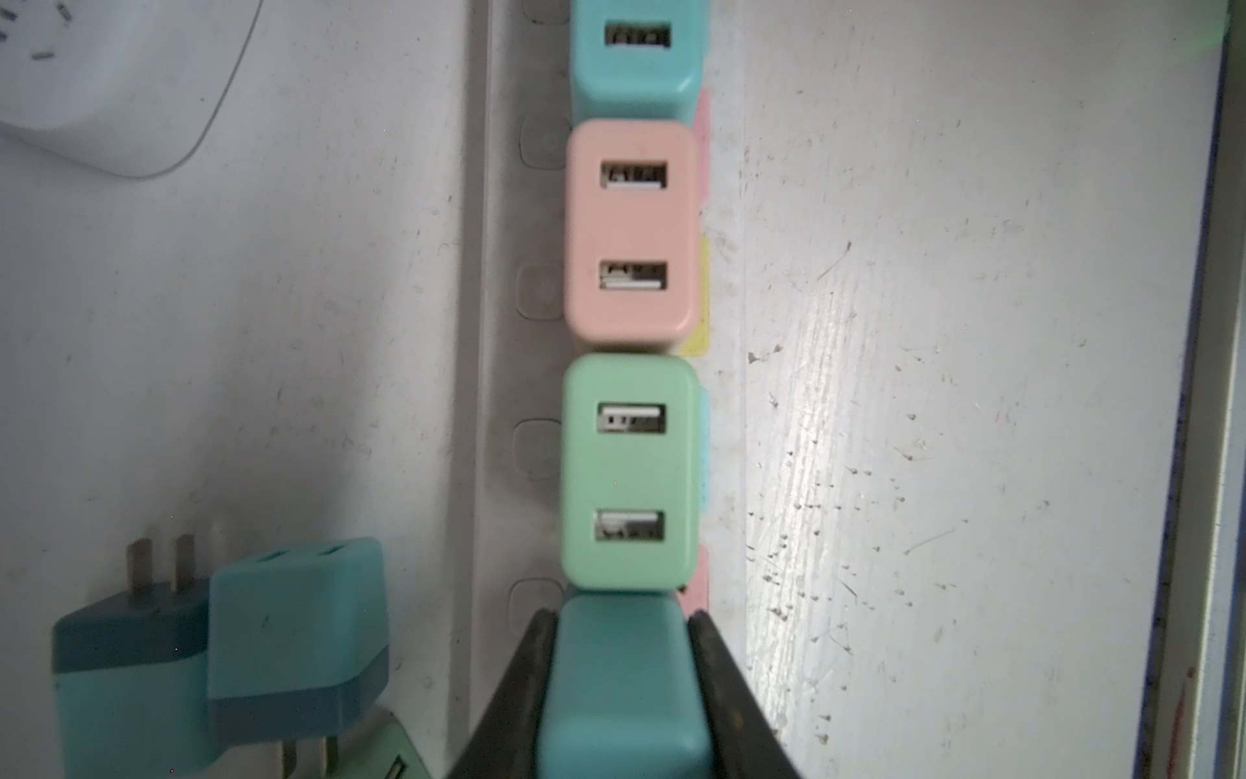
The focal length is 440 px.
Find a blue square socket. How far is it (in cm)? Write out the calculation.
Location: (638, 41)
Edges: (570, 61), (702, 63)
Apparent size = sqrt((702 - 570)**2 + (63 - 61)**2) = 132 px
Physical size ~ 2.5 cm
Depth = focal length * physical size / apparent size = 440 * 2.5 / 132 = 8.3 cm
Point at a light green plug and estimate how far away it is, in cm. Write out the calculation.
Location: (629, 396)
Edges: (562, 471), (699, 473)
Apparent size = sqrt((699 - 562)**2 + (473 - 471)**2) = 137 px
Physical size ~ 2.5 cm
Depth = focal length * physical size / apparent size = 440 * 2.5 / 137 = 8.0 cm
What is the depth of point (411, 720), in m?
0.149
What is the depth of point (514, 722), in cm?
6.5
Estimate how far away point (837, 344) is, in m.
0.159
